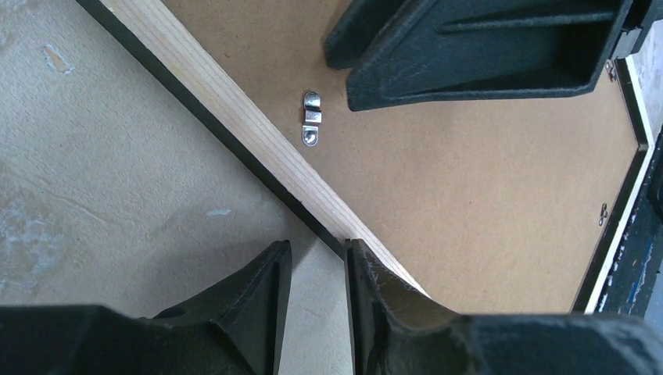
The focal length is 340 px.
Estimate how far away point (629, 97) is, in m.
0.338
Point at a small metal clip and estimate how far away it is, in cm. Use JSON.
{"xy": [311, 98], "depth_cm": 14.7}
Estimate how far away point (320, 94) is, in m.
0.152
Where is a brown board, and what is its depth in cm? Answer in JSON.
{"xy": [477, 181], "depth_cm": 21.8}
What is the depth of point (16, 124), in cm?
10.3
